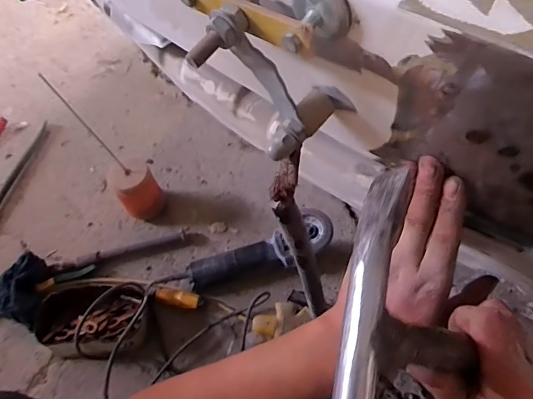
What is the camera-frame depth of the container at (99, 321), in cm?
76.7
